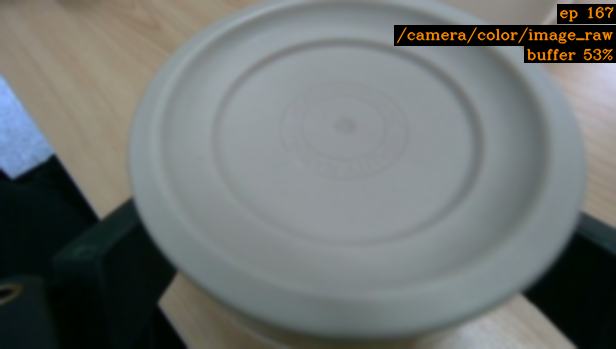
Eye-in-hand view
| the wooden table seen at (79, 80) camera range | 20.0 cm. |
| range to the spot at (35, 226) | 20.7 cm. |
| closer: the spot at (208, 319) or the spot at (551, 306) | The spot at (551, 306). |
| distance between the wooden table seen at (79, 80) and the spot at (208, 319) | 17.8 cm. |
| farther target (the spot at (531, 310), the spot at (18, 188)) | The spot at (18, 188). |
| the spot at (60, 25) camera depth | 23.6 cm. |
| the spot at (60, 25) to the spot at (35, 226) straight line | 14.9 cm. |
